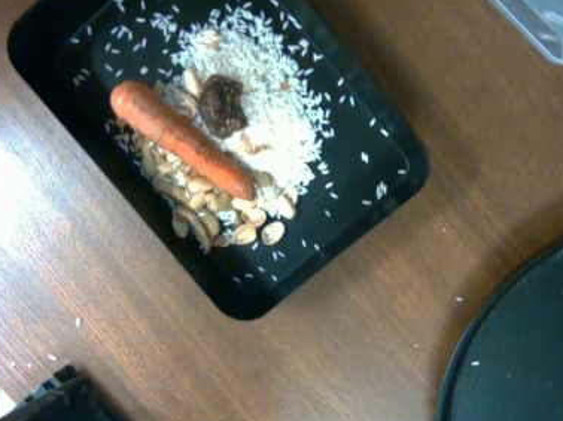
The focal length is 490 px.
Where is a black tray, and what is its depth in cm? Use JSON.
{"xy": [246, 278], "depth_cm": 38.4}
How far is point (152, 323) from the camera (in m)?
0.39
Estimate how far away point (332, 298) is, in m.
0.39
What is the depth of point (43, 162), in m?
0.38
